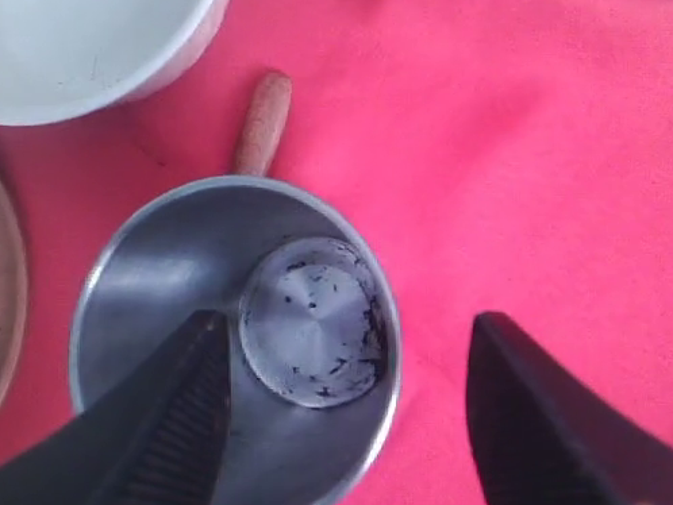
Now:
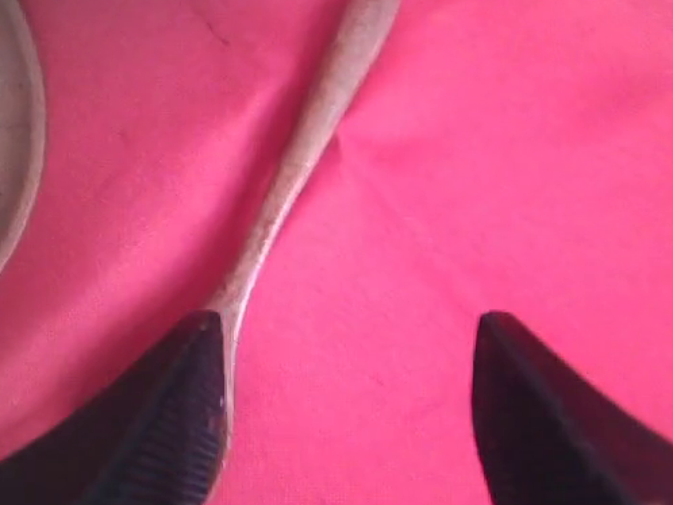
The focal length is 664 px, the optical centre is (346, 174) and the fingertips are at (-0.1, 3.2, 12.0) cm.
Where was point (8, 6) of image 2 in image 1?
out of view
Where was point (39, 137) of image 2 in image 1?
[22, 275]
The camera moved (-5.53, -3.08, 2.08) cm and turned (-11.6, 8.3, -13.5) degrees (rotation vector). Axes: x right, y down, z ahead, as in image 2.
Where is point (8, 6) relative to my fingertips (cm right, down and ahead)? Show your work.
In image 1: out of view, so can't triangulate
Depth ≈ 19.7 cm
Right of the camera = (x - centre x) * depth / focal length = (8 - 346) * 19.7 / 664 = -10.0 cm
Down from the camera = (y - centre y) * depth / focal length = (6 - 174) * 19.7 / 664 = -5.0 cm
From the fingertips = (right, down, depth) - fingertips = (-10.0, -5.0, 19.7) - (-0.1, 3.2, 12.0) = (-9.9, -8.2, 7.7) cm
Between the fingers? no
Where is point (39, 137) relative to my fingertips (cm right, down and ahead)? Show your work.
In image 1: (22, 275)
Lens distortion: small
With the camera's turn undone = (22, 275) rotated by (11.6, -8.3, 13.5) degrees = (-107, 46)
Shift in x = -107 - 39 = -146 px
Pixels from centre = -107 - 346 = -453 px
Depth = (focal length * move right - pixels from centre * move ahead) / shift = (664 * (-5.53) - (-453) * 2.08) / (-146) = (-3671.92 - (-942.24)) / (-146) = -2729.68 / (-146) = 18.7 cm
Right of the camera ≈ -8.5 cm
Down from the camera ≈ -1.1 cm
From the fingertips = (right, down, depth) - fingertips = (-8.5, -1.1, 18.7) - (-0.1, 3.2, 12.0) = (-8.4, -4.3, 6.7) cm
Between the fingers? no
